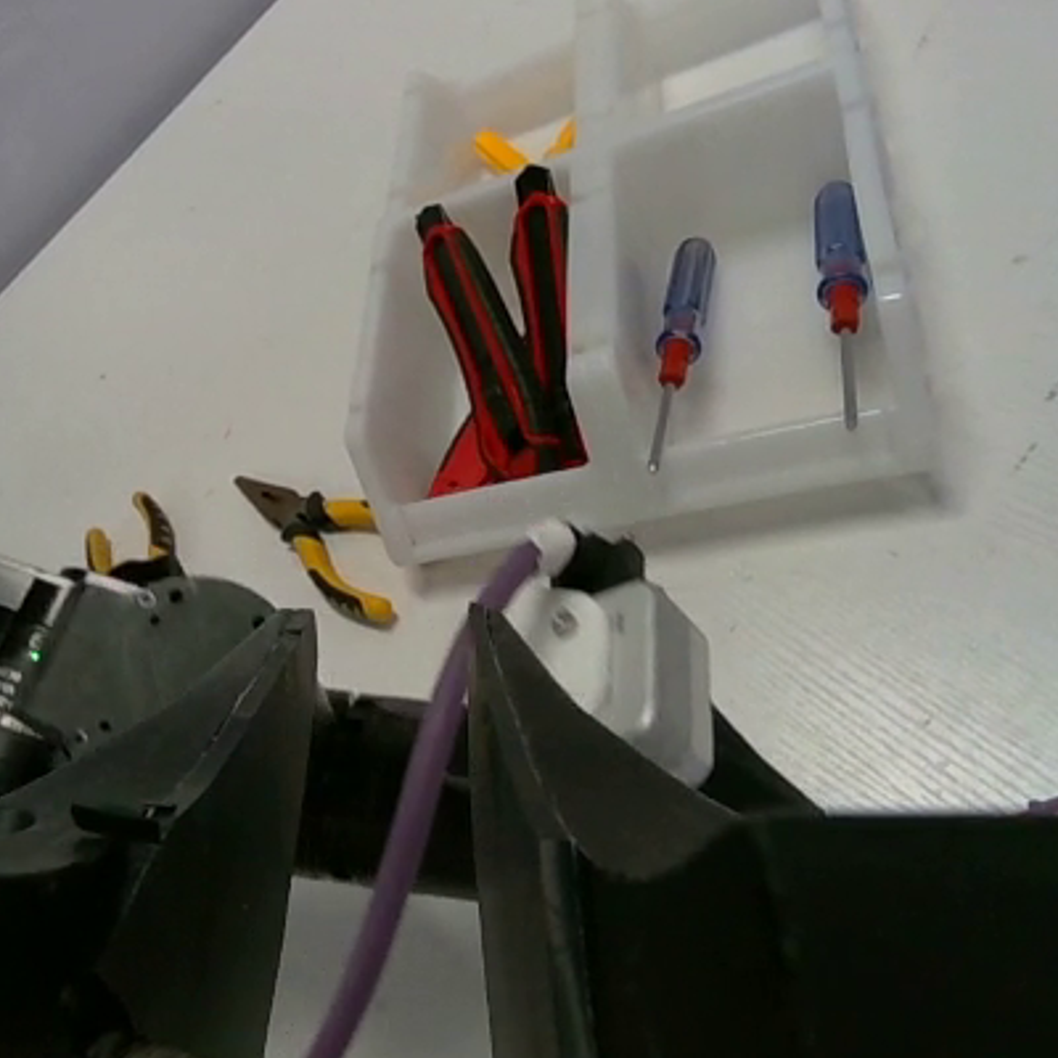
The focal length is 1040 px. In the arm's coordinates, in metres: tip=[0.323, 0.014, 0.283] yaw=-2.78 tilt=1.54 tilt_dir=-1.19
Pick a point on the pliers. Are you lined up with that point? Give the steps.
Pliers: pixel (294, 514)
Spot straight below the gripper: (798, 1007)
Offset right in the image ≈ -0.216 m
Offset up in the image ≈ 0.270 m
Image right, in the arm's axes = (cos(yaw), sin(yaw)) = (cos(-2.78), sin(-2.78)) = (-0.935, -0.354)
Image up, in the arm's axes = (-sin(yaw), cos(yaw)) = (0.354, -0.935)
Move = offset right × image right + offset up × image up = -0.216 × (-0.935, -0.354) + 0.270 × (0.354, -0.935) = (0.298, -0.176) m
Target = tip + move = (0.323, 0.014) + (0.298, -0.176) = (0.621, -0.162) m
Distance to move = √(0.298² + (-0.176)²) = 0.346 m
Lined up (within 0.02 m)? 0.346 ≥ 0.02, so no
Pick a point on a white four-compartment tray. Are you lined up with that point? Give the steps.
White four-compartment tray: pixel (718, 107)
Spot straight below the gripper: (798, 1007)
Offset right in the image ≈ 0.056 m (measured in the arm's xy plane; from this camera angle, the point appears left of the landing spot)
Offset up in the image ≈ 0.347 m
Image right, in the arm's axes = (cos(yaw), sin(yaw)) = (cos(-2.78), sin(-2.78)) = (-0.935, -0.354)
Image up, in the arm's axes = (-sin(yaw), cos(yaw)) = (0.354, -0.935)
Move = offset right × image right + offset up × image up = 0.056 × (-0.935, -0.354) + 0.347 × (0.354, -0.935) = (0.070, -0.344) m
Target = tip + move = (0.323, 0.014) + (0.070, -0.344) = (0.393, -0.330) m
Distance to move = √(0.070² + (-0.344)²) = 0.351 m
Lined up (within 0.02 m)? 0.351 ≥ 0.02, so no
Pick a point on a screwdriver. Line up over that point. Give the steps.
Screwdriver: pixel (694, 257)
Spot straight below the gripper: (798, 1007)
Offset right in the image ≈ 0.024 m (measured in the arm's xy plane; from this camera angle, the point appears left of the landing spot)
Offset up in the image ≈ 0.334 m
Image right, in the arm's axes = (cos(yaw), sin(yaw)) = (cos(-2.78), sin(-2.78)) = (-0.935, -0.354)
Image up, in the arm's axes = (-sin(yaw), cos(yaw)) = (0.354, -0.935)
Move = offset right × image right + offset up × image up = 0.024 × (-0.935, -0.354) + 0.334 × (0.354, -0.935) = (0.096, -0.321) m
Target = tip + move = (0.323, 0.014) + (0.096, -0.321) = (0.419, -0.307) m
Distance to move = √(0.096² + (-0.321)²) = 0.335 m
Lined up before the move (within 0.02 m)? 0.335 ≥ 0.02, so no
